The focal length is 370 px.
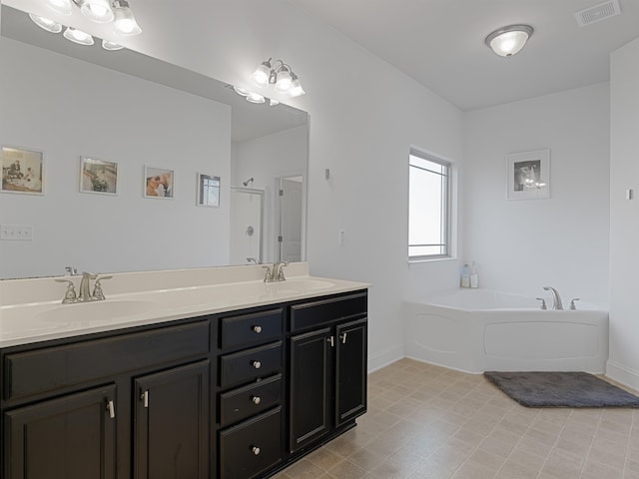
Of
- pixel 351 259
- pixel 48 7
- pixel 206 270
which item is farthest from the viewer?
pixel 351 259

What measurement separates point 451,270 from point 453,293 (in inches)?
12.3

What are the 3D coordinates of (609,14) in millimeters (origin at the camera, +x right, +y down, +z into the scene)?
(2022, -1569, 2553)

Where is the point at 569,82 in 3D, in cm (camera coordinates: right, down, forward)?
(255, -160, 373)

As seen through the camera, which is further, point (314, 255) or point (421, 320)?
point (421, 320)

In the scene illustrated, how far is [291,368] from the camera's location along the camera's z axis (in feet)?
5.92

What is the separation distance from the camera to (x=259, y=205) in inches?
93.4

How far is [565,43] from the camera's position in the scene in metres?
2.97

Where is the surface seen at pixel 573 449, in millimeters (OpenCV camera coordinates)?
(1401, 1159, 2020)

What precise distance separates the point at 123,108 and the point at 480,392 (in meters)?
2.99

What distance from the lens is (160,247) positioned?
74.1 inches

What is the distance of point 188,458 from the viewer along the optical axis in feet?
4.63

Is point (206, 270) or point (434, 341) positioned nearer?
point (206, 270)

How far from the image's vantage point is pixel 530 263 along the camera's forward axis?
4.20m

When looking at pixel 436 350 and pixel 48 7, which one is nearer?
pixel 48 7

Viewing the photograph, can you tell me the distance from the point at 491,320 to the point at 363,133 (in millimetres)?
1946

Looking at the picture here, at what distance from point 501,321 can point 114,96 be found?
322 centimetres

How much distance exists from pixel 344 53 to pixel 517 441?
115 inches

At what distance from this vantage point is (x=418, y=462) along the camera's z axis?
6.28 ft

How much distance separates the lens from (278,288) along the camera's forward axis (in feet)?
7.00

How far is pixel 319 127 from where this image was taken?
2709 mm

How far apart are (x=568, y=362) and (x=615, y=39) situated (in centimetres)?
268

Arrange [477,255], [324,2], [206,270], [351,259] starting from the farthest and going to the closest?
[477,255]
[351,259]
[324,2]
[206,270]
